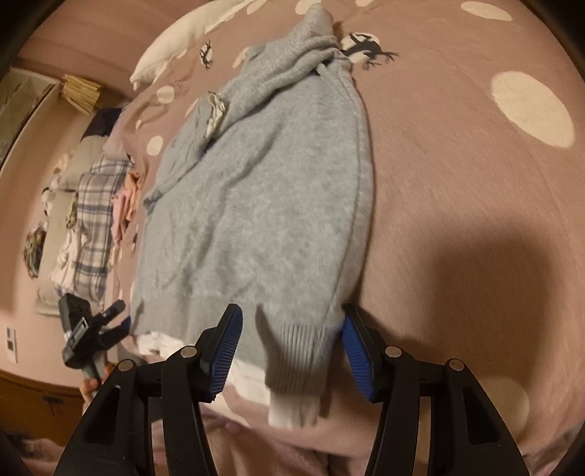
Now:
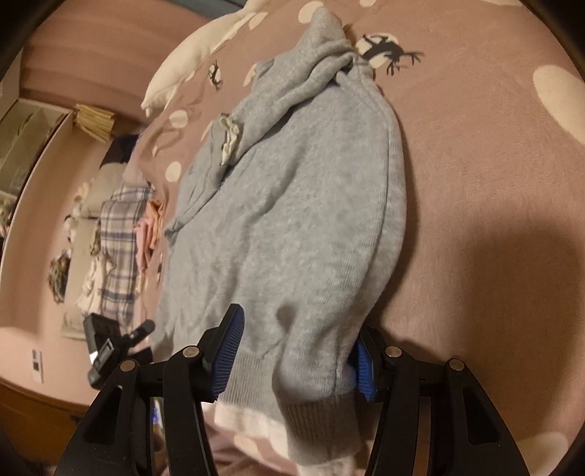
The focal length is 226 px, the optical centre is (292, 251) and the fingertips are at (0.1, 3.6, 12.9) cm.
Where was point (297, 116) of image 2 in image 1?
[279, 98]
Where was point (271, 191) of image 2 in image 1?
[249, 160]
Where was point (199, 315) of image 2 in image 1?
[174, 271]
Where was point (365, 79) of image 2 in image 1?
[342, 72]
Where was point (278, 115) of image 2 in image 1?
[262, 96]
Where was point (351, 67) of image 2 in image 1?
[331, 60]
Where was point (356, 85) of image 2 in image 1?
[333, 76]
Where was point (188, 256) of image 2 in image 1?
[167, 219]
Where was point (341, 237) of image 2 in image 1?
[311, 200]
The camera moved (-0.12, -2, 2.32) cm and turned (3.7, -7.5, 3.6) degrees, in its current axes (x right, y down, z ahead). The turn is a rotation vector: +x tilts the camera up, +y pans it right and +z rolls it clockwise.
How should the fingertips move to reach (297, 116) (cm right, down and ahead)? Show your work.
In image 1: (279, 98)
Lens distortion: too large to triangulate
Estimated depth ≈ 16.6 cm
Right of the camera ≈ 0.4 cm
Down from the camera ≈ -11.3 cm
Offset = (right, down, depth) - fingertips = (0.4, -11.3, 16.6) - (0.1, 3.6, 12.9) = (0.3, -14.9, 3.7) cm
Between the fingers? no
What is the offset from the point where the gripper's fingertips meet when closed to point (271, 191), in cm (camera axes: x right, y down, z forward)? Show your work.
In image 1: (249, 160)
Lens distortion: too large to triangulate
Estimated depth ≈ 17.5 cm
Right of the camera = (x - centre x) × depth / focal length = (271 - 292) × 17.5 / 226 = -1.6 cm
Down from the camera = (y - centre y) × depth / focal length = (191 - 251) × 17.5 / 226 = -4.6 cm
Offset = (right, down, depth) - fingertips = (-1.6, -4.6, 17.5) - (0.1, 3.6, 12.9) = (-1.7, -8.2, 4.6) cm
Between the fingers? no
